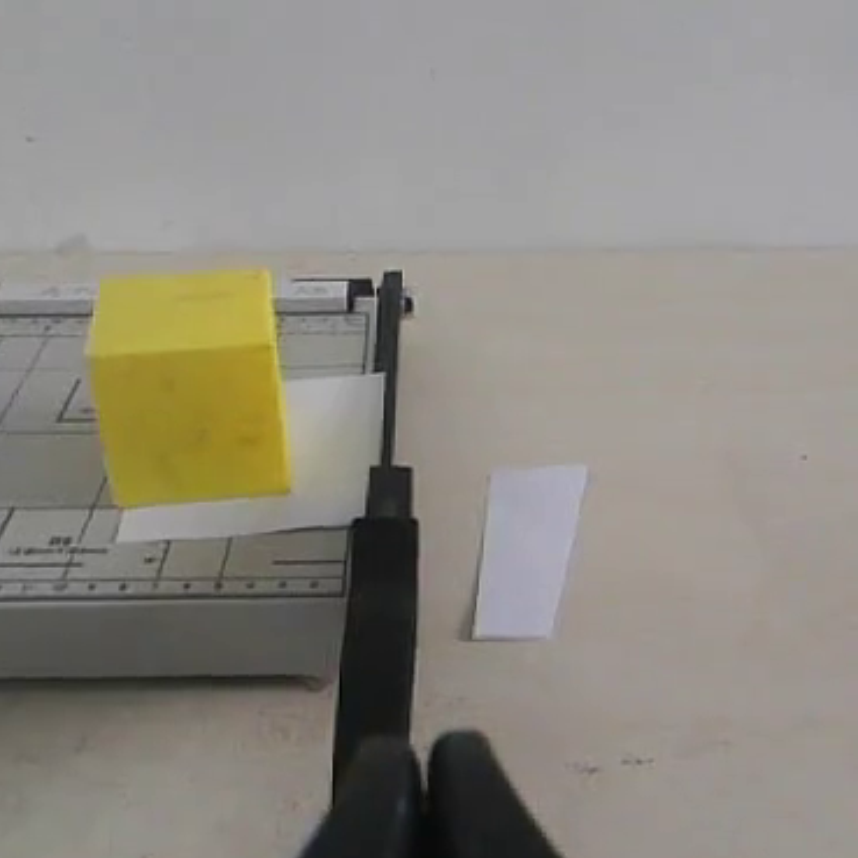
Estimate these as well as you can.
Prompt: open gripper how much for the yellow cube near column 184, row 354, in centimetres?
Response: 6 cm

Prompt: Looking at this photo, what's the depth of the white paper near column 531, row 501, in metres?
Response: 0.46 m

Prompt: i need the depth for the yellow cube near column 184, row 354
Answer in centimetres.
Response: 37 cm

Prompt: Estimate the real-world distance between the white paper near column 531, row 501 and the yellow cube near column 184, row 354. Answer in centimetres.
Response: 16 cm

